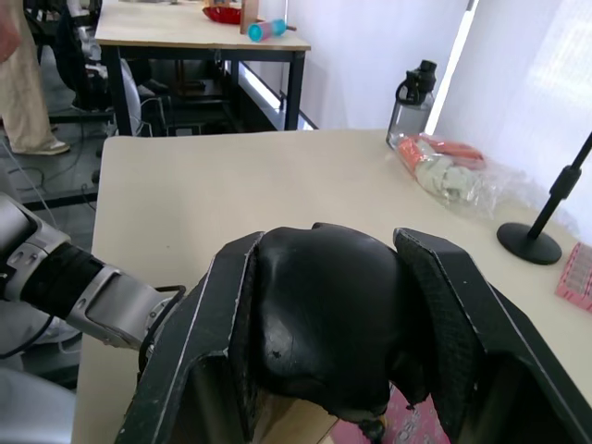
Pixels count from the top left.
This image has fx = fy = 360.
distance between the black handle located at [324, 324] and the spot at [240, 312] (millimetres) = 16
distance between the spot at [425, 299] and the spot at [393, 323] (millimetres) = 10
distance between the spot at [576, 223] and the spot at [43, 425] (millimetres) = 871
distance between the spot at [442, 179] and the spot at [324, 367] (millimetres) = 679
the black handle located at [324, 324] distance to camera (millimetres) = 68
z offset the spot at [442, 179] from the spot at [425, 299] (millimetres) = 606
